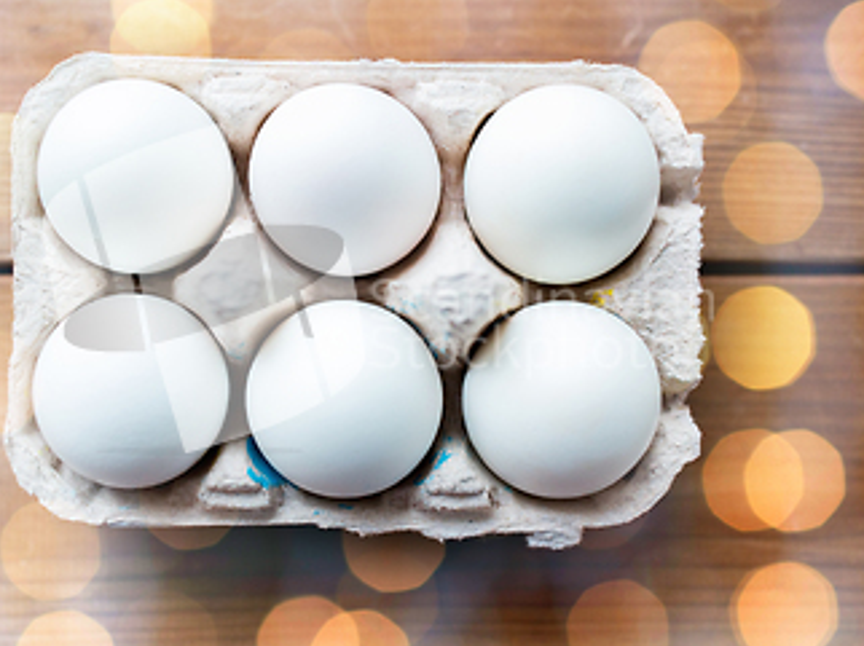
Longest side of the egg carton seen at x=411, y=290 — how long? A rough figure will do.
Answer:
Approx. 16 centimeters
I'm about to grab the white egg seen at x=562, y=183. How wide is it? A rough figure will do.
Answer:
Approx. 4 centimeters
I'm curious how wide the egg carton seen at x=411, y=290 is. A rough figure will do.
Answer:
Approx. 11 centimeters
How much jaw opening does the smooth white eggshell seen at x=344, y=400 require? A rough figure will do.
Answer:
Approx. 4 centimeters
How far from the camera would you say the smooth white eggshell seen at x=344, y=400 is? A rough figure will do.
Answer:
Approx. 19 centimeters
